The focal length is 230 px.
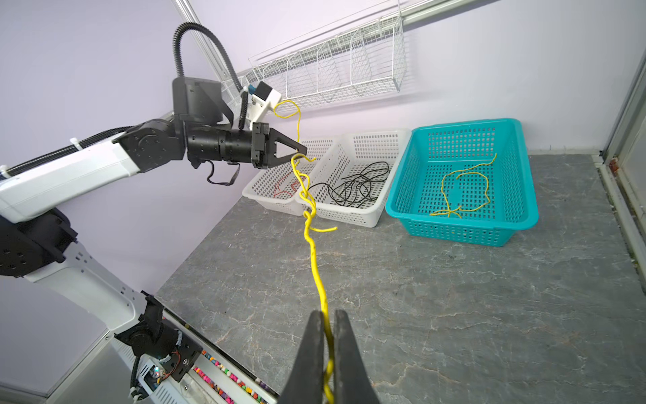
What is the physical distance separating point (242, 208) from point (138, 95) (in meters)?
0.488

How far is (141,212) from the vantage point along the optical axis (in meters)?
0.756

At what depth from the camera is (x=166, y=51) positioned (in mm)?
800

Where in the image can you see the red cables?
[292, 184]

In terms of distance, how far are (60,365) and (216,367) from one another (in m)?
0.521

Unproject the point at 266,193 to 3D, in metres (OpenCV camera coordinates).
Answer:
(-0.231, -0.002, 0.879)

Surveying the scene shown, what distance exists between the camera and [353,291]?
51.4cm

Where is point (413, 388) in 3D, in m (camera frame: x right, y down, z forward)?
(0.139, 0.292, 0.363)

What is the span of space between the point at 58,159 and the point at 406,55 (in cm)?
75.7

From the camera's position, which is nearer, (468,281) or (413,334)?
(413,334)

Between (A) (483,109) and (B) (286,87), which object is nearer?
(A) (483,109)

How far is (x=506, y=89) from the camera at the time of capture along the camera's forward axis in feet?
1.903

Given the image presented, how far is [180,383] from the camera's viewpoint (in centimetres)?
50.6

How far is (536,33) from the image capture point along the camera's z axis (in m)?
0.493

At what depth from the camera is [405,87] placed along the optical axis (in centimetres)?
68.9

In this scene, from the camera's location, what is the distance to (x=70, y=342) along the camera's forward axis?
0.648 m

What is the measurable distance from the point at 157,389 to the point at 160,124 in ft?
1.814

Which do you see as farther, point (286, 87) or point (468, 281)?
point (286, 87)
